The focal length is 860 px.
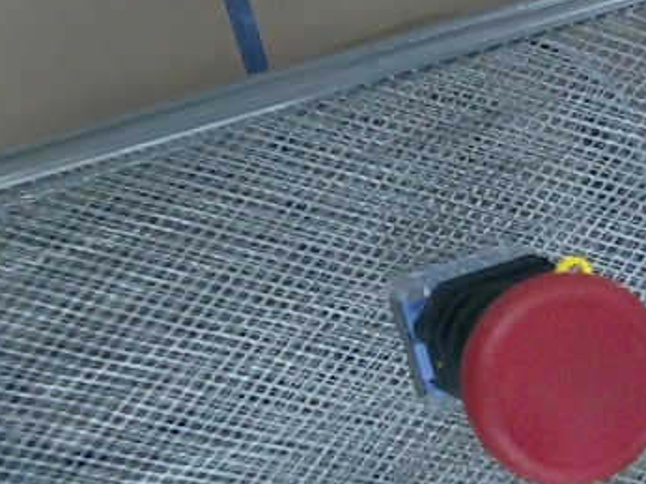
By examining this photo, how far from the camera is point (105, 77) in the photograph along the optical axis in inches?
13.85

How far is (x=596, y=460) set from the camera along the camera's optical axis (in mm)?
186

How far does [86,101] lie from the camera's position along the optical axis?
35.2cm

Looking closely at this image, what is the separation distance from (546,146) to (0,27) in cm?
23.3

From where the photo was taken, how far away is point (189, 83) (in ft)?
1.17

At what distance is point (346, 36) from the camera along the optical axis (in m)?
0.36

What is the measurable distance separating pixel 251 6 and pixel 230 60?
2.4cm

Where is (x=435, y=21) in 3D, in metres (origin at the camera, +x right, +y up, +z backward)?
(0.049, 0.095, -0.367)

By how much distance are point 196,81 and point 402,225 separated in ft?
0.35

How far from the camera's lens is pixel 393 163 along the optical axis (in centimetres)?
36.7

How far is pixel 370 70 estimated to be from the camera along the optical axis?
0.768 feet

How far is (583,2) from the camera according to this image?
0.769 feet

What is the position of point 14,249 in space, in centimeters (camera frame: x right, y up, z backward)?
(-12.5, -0.3, -35.2)

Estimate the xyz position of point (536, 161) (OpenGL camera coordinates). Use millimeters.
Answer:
(93, 35, -374)

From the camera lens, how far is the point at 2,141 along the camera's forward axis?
1.148ft
